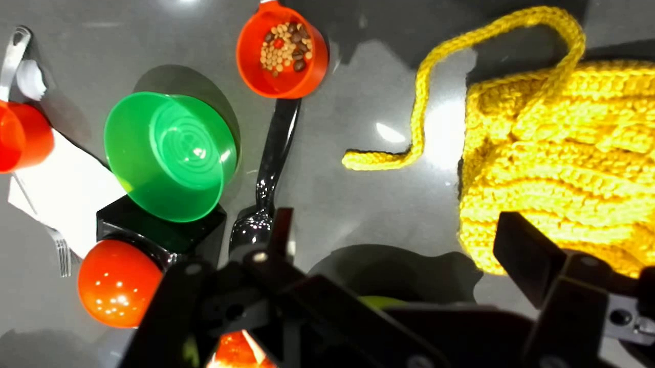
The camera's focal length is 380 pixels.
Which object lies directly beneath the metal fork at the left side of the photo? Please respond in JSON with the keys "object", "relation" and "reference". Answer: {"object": "white napkin or sheet of paper", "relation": "under", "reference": "metal fork"}
Give me the direct distance from the spot at (273, 148) to the red measuring cup at (281, 56). In meters, please. Answer: 0.079 metres.
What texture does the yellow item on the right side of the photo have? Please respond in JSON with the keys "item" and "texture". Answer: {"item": "yellow item on the right", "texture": "knitted or crocheted, with raised rows of stitches"}
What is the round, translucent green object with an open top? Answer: It is a green plastic cup or bowl.
Compare the green cup at (174, 153) with the red measuring cup at (281, 56): which one is closer to the camera? Answer: The red measuring cup.
